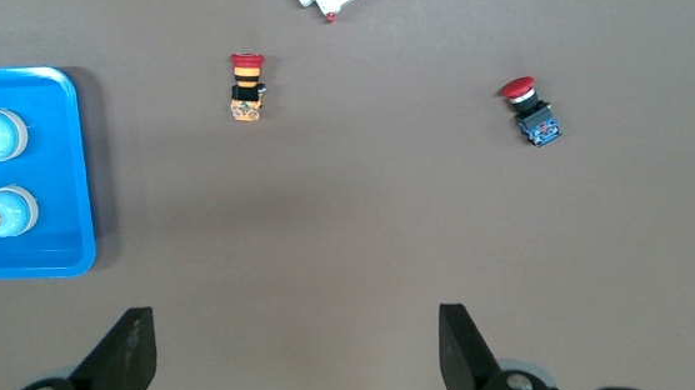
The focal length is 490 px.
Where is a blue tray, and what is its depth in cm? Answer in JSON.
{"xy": [58, 248], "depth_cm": 63.3}
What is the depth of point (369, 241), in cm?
61.9
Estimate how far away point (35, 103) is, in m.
0.599
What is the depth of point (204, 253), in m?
0.630
